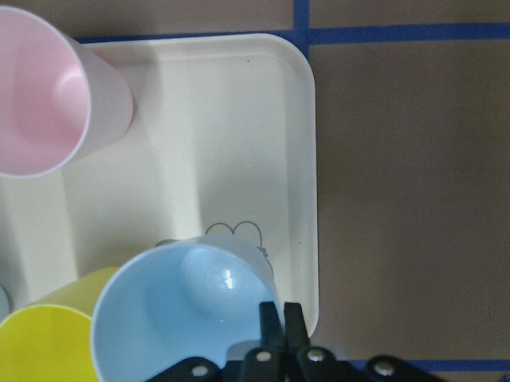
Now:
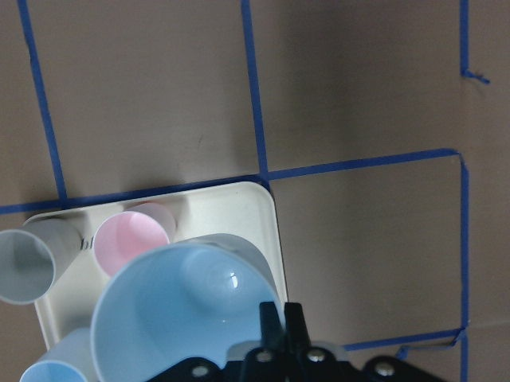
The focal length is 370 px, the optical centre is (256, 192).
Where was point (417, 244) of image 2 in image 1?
out of view
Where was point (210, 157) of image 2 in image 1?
out of view
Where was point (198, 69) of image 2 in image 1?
out of view
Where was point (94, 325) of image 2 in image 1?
moved
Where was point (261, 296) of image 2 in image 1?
moved
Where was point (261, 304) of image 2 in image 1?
on the gripper
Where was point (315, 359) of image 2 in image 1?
on the gripper
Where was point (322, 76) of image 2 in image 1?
out of view
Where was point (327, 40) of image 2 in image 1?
out of view
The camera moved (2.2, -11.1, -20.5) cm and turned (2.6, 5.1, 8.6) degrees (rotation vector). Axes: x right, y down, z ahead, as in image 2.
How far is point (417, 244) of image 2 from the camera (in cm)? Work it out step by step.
Same point in image 1: out of view, so can't triangulate
Depth: about 47.6 cm
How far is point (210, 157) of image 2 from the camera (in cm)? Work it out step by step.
Same point in image 1: out of view, so can't triangulate
Depth: about 44.0 cm
